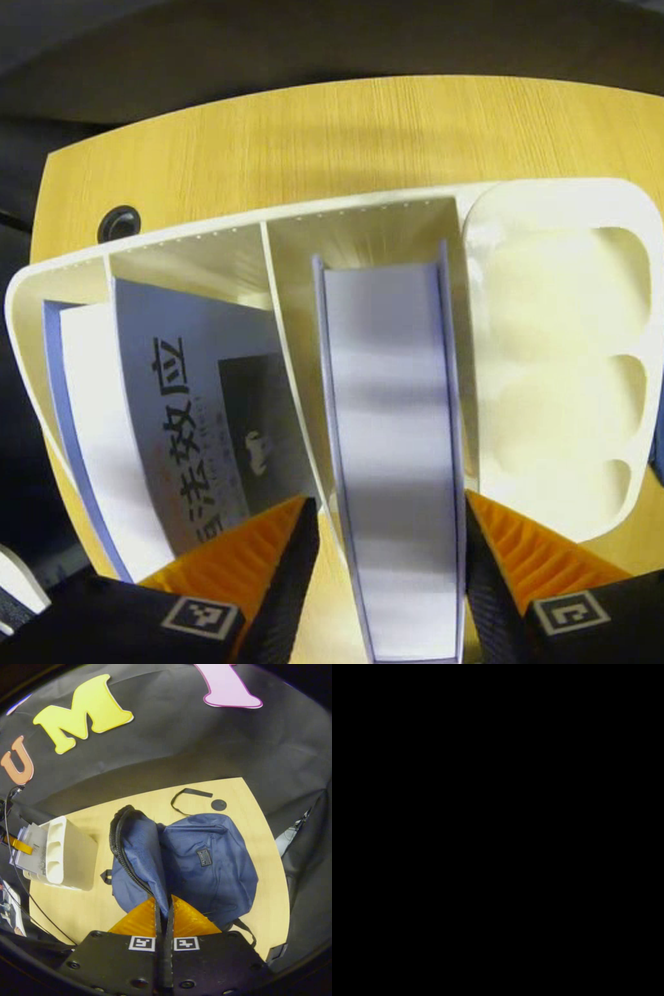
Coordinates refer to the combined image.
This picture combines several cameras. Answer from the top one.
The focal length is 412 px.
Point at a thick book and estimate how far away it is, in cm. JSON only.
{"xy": [392, 441], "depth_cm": 11.9}
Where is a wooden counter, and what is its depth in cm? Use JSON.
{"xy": [366, 138], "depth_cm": 31.1}
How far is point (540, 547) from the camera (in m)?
0.098
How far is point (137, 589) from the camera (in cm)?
6.3
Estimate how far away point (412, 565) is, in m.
0.116
